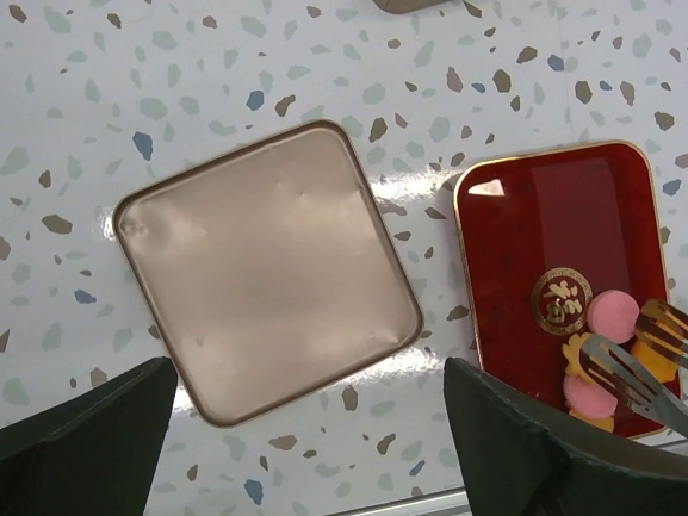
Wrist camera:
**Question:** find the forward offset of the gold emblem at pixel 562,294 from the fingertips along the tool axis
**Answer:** about 16.8 centimeters

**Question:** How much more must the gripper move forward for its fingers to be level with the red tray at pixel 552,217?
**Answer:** about 21.4 centimeters

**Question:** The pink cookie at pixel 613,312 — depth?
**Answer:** about 37.8 centimeters

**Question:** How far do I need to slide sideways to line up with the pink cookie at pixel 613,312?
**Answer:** right 23.9 centimeters

